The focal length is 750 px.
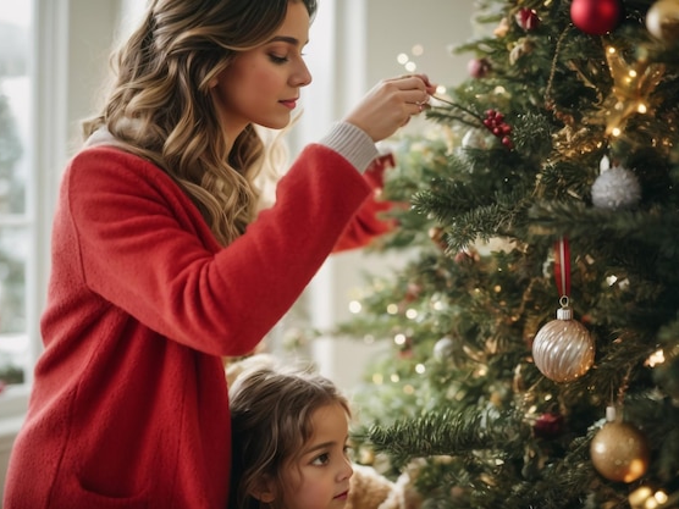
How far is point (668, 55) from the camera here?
0.79 metres

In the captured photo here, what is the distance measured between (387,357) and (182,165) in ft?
4.20

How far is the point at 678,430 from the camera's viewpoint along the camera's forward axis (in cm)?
77

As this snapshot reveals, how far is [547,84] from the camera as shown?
3.53 feet

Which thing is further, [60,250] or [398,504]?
[398,504]

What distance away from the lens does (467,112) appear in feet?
3.91

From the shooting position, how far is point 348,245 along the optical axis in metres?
1.59

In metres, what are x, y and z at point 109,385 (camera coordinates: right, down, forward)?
(-0.33, 0.19, 1.07)

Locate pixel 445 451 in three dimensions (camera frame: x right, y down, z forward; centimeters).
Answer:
(15, 28, 107)

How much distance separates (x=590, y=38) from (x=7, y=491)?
1028mm

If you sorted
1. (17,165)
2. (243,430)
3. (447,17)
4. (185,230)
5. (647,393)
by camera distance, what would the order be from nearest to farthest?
(647,393), (185,230), (243,430), (17,165), (447,17)

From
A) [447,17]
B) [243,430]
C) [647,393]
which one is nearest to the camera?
[647,393]

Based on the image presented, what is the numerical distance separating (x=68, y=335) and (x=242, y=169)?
495 millimetres

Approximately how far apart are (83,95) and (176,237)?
1241mm

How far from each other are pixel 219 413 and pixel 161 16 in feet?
2.00

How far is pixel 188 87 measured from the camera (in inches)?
44.8

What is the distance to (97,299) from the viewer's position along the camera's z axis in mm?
1084

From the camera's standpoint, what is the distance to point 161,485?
41.6 inches

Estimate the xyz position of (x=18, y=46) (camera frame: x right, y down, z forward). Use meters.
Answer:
(-0.86, -0.56, 2.02)

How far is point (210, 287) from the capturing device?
0.93 meters

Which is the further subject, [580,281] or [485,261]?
[485,261]

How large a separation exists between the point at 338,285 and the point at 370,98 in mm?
1529

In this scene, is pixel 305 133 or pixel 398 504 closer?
pixel 398 504
